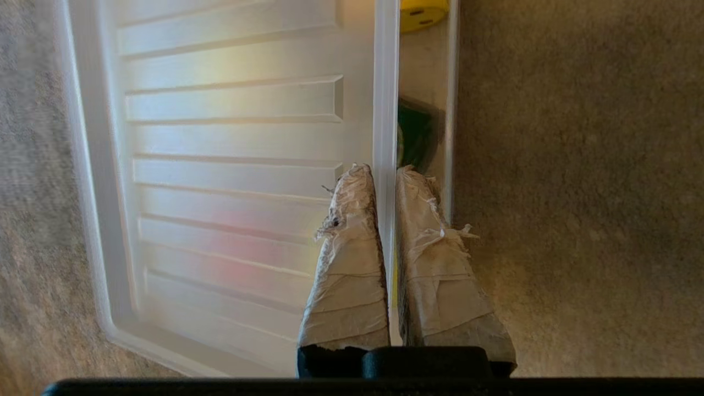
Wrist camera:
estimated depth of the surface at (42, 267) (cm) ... 42.3
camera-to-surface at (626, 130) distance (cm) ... 17.6
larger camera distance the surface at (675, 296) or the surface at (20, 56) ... surface at (20, 56)
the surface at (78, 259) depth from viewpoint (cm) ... 38.9
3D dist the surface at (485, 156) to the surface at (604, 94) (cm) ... 6.3
